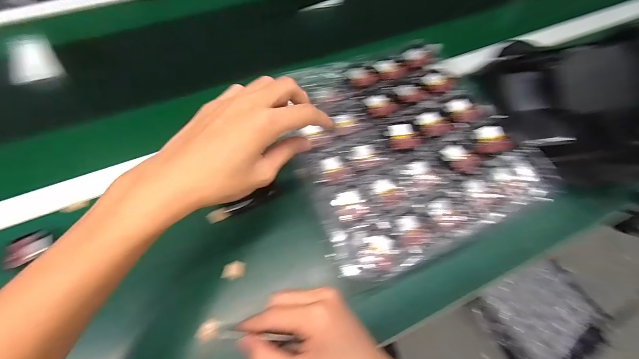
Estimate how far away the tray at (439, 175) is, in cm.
35.5
